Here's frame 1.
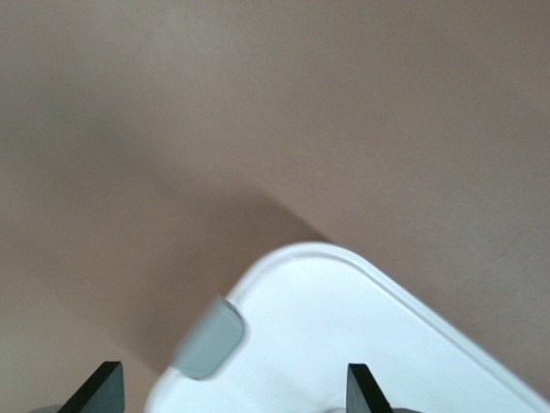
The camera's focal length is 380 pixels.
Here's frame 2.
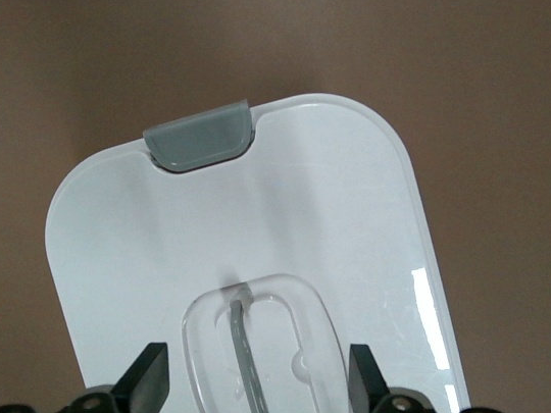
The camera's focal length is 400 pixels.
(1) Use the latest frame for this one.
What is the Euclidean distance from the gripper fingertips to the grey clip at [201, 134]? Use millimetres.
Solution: 136
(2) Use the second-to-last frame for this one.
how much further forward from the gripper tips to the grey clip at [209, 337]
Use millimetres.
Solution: 108
